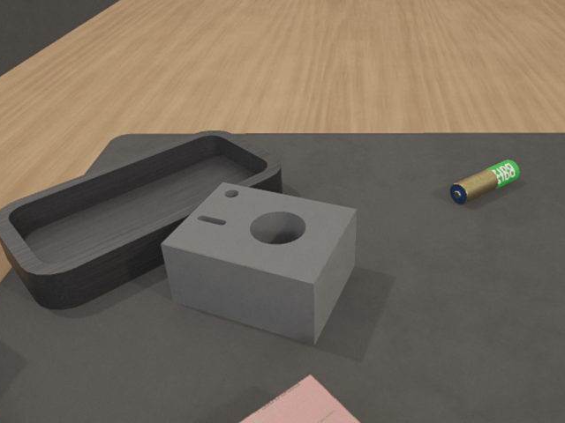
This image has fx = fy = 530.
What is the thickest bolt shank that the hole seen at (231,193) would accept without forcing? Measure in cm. Roughly 0.8 cm
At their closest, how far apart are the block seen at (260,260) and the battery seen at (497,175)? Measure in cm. Roughly 9.0 cm
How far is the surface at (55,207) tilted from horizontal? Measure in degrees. Roughly 90 deg
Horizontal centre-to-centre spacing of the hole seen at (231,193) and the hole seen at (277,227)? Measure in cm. Roughly 4.1 cm
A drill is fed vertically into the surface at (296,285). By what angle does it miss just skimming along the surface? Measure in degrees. Roughly 0 deg
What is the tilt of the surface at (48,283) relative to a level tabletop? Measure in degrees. Roughly 90 deg
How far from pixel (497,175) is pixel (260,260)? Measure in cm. Roughly 18.4 cm
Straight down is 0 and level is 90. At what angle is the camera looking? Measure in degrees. Roughly 56 deg
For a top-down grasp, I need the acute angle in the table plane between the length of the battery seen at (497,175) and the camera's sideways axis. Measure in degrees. Roughly 33 deg
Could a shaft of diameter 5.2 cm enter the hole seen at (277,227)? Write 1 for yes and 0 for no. 0
